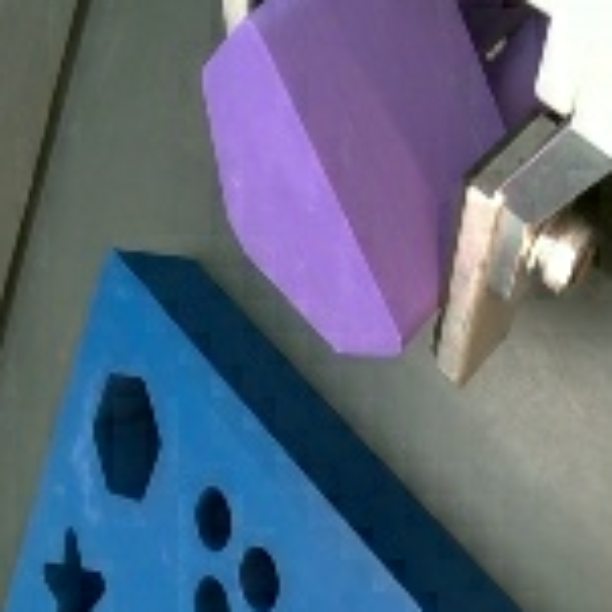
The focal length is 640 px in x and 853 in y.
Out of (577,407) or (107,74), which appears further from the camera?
(107,74)

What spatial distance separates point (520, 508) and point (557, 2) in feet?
0.582

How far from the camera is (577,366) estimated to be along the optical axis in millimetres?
215

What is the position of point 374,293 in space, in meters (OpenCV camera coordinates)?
(0.014, -0.002, 0.125)

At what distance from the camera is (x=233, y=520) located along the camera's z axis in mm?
237

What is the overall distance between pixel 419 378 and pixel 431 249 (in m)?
0.124

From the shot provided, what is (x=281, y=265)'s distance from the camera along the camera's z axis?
14.7 cm

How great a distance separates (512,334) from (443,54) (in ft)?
0.371

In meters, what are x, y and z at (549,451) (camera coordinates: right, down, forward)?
(0.086, 0.039, 0.220)

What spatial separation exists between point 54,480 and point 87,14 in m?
0.197

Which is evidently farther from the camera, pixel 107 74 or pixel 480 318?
pixel 107 74

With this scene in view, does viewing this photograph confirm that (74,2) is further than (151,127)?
Yes

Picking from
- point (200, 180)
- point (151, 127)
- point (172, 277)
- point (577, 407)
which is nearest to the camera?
point (577, 407)

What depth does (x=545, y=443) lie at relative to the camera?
22.1cm

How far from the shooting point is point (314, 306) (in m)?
0.144

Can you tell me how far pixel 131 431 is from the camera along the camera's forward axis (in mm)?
299

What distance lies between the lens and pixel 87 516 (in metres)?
0.286

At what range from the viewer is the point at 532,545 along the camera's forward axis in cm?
22.2

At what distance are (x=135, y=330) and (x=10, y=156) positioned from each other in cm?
16.6

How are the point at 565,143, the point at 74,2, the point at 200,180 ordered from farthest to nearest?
the point at 74,2 → the point at 200,180 → the point at 565,143

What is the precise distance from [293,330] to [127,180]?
0.125m

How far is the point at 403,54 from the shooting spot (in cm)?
13.2

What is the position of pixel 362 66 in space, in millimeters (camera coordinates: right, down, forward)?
(11, -35, 128)
